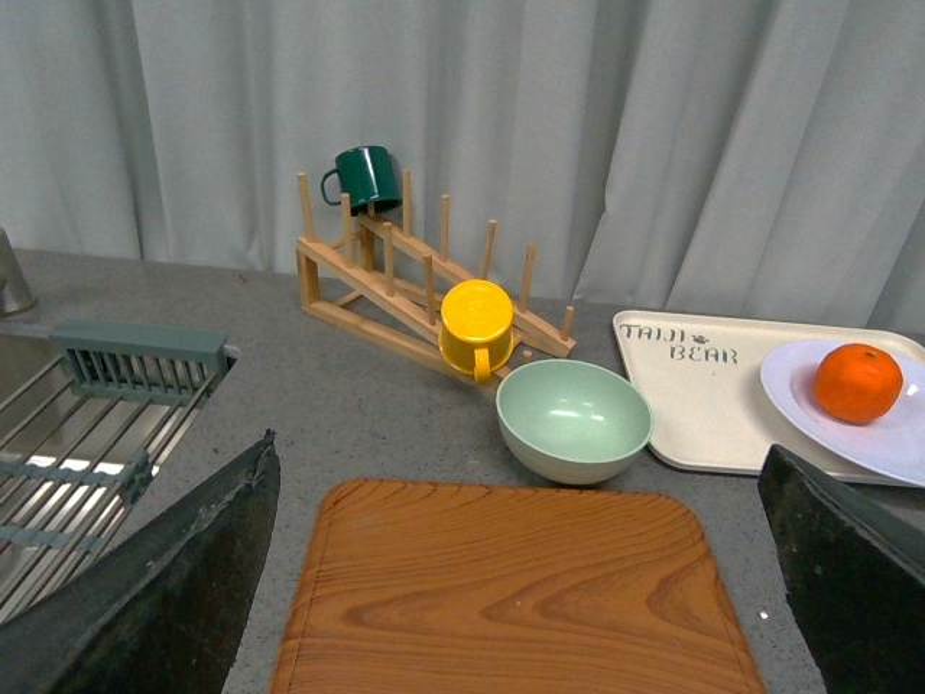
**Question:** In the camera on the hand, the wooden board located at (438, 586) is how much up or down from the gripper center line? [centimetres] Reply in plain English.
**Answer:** Looks like 27 cm down.

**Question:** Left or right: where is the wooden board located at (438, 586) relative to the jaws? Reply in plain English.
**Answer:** Easy: left.

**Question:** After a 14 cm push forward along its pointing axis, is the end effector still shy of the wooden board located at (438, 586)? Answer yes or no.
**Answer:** Yes.

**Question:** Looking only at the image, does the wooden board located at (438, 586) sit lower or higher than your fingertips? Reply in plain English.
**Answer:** In the image, the wooden board located at (438, 586) appears lower than the fingertips.

